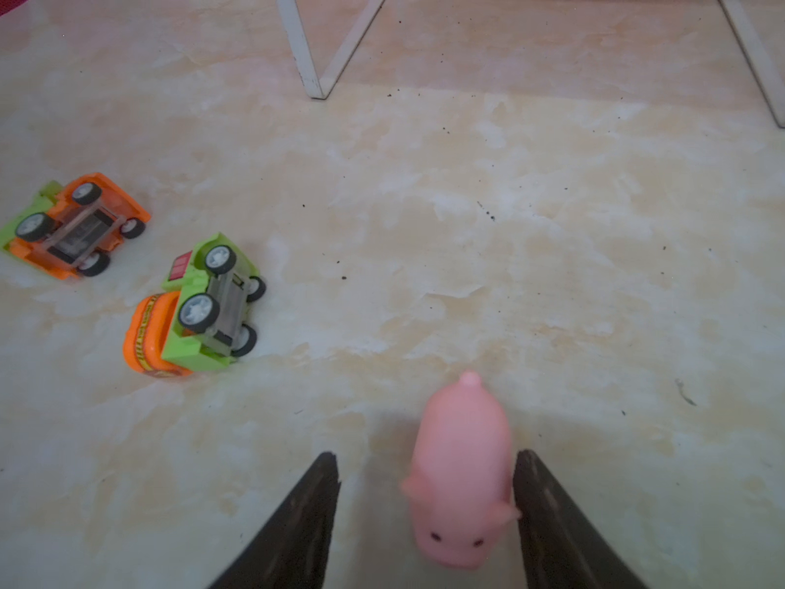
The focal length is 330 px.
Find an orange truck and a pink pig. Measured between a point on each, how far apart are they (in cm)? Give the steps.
Orange truck: at (78, 219), depth: about 15.4 cm
Pink pig: at (457, 483), depth: about 8.7 cm
Difference in the image plane: about 18.7 cm
Depth difference = 15.4 - 8.7 = 6.7 cm
Straight-line distance = sqrt(difference in the image plane^2 + depth difference^2) = sqrt(18.7^2 + 6.7^2) = 19.9 cm
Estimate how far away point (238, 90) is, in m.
0.239
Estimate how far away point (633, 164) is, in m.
0.179
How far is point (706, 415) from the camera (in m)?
0.117
